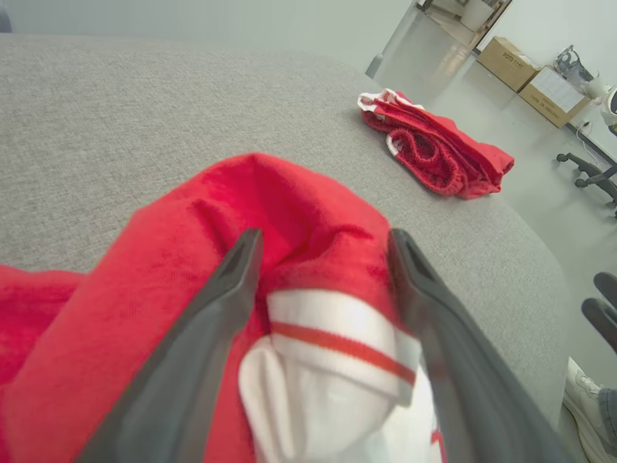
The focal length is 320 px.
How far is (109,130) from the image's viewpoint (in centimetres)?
17.6

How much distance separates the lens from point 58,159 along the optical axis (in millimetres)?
150

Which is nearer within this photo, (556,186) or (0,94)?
(0,94)

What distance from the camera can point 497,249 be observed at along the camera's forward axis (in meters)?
0.31

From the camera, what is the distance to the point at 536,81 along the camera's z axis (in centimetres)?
281.2

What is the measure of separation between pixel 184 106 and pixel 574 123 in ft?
13.16

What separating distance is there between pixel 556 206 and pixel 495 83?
1.81 metres

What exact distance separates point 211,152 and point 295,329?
0.488 ft

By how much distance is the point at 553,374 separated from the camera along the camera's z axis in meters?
0.26

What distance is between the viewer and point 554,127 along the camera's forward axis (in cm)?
291.5

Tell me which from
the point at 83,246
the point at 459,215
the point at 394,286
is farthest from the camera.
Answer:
the point at 459,215

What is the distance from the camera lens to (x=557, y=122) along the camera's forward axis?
113.43 inches

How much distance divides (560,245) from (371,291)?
5.898 ft

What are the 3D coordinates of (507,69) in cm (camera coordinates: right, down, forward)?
(193.6, -158.1, 292.5)

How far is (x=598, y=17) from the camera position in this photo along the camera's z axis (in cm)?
251.1

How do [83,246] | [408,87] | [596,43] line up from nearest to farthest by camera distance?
[83,246]
[408,87]
[596,43]

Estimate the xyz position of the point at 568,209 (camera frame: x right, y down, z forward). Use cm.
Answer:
(151.9, -12.5, 176.8)

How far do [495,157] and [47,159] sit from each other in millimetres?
345

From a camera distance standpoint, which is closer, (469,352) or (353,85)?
(469,352)

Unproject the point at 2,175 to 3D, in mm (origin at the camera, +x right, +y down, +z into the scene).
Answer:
(-131, -24, 130)

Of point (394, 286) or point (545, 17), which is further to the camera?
point (545, 17)

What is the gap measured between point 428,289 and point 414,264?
1.1 centimetres

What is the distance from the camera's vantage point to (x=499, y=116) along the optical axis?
231.6cm
